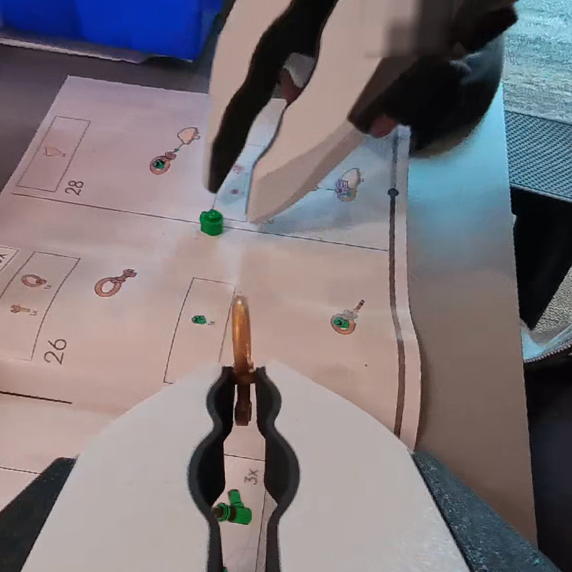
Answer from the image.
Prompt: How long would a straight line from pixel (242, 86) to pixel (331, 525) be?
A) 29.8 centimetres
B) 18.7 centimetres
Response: B)

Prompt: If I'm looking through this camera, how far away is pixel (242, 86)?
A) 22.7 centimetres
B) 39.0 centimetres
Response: A)

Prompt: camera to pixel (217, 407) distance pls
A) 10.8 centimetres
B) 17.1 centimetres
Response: A)

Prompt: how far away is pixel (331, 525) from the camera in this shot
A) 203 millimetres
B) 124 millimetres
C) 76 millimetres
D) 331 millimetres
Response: C)

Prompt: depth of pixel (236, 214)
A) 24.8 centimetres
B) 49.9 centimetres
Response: A)

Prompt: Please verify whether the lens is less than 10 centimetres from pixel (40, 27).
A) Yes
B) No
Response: B)

